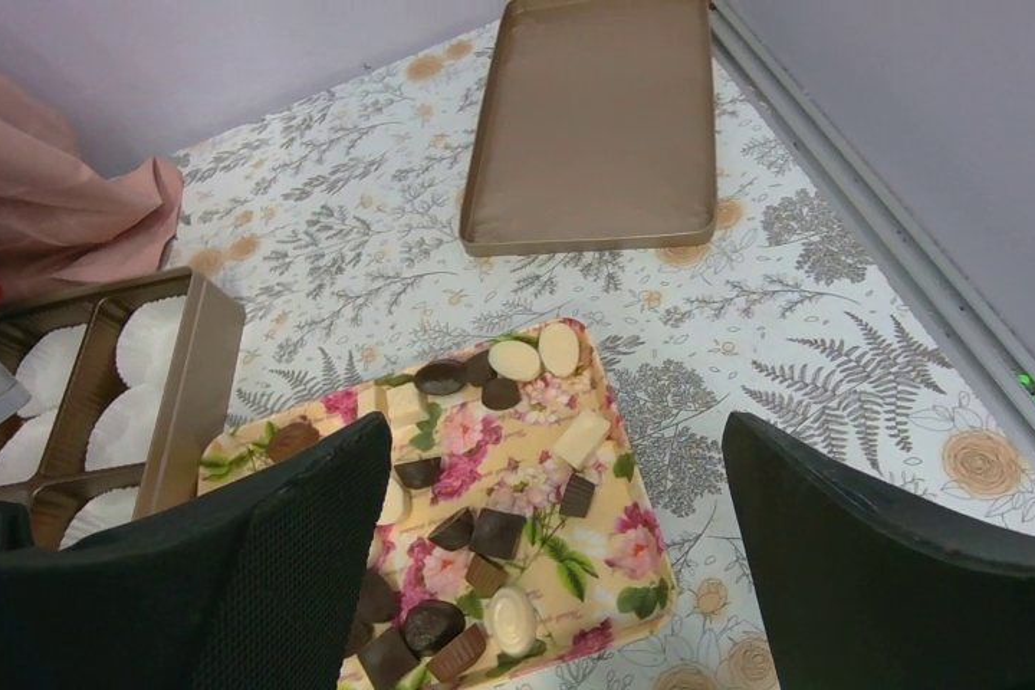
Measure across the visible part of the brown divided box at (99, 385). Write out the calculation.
Real size ≈ 19.8 cm
Endpoints: (64, 532), (124, 281)
Size in the image = √((124 - 64)² + (532 - 281)²) = 258 px
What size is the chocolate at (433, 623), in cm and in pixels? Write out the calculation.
Real size ≈ 3.3 cm
Endpoints: (407, 643), (456, 606)
Size in the image = √((456 - 407)² + (643 - 606)²) = 61 px
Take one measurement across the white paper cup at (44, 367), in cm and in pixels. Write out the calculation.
Real size ≈ 7.7 cm
Endpoints: (27, 416), (59, 329)
Size in the image = √((59 - 27)² + (416 - 329)²) = 93 px
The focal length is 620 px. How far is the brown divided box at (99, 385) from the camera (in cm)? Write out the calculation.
Distance from the camera = focal length · real size / size in the image = 620 · 19.8 / 258 = 47.6 cm
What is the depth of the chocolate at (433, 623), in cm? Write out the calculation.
Distance from the camera = focal length · real size / size in the image = 620 · 3.3 / 61 = 33.5 cm
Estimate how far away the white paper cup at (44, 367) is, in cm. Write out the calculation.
Distance from the camera = focal length · real size / size in the image = 620 · 7.7 / 93 = 51.3 cm
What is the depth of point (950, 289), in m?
0.450
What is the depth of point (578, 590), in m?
0.364
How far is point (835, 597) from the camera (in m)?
0.090
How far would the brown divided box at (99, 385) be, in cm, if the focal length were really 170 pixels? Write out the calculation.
Distance from the camera = focal length · real size / size in the image = 170 · 19.8 / 258 = 13.0 cm
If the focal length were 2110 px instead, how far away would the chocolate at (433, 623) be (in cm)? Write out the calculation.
Distance from the camera = focal length · real size / size in the image = 2110 · 3.3 / 61 = 114.1 cm
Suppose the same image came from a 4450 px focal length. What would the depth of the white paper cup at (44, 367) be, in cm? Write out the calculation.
Distance from the camera = focal length · real size / size in the image = 4450 · 7.7 / 93 = 368.4 cm
